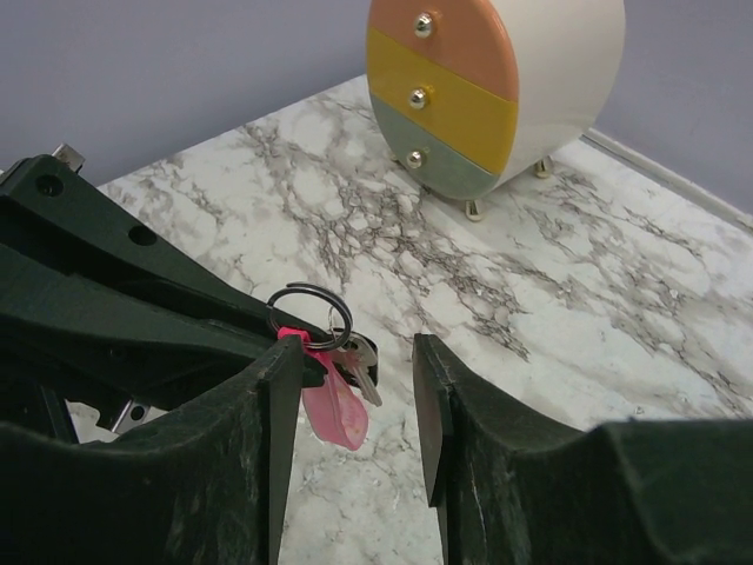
1. Suppose the cylinder @ (x=485, y=85) gets carried past the bright pink strap tag @ (x=338, y=417) to its far side. Would it go right or left across the image?
left
2. After a vertical cut through the gripper's center, which piece, left or right, should I keep to get rid of the cylinder @ (x=485, y=85)?
left
3. Viewing this photo on a small screen that starts at the top and scrolls down, which of the silver key @ (x=357, y=356) or the cylinder @ (x=485, y=85) comes into view last?
the silver key
4. Reading the photo as a north-up map, which of the cylinder @ (x=485, y=85) or the silver key @ (x=357, y=356) would you reach first when walking in from its southern edge?
the silver key
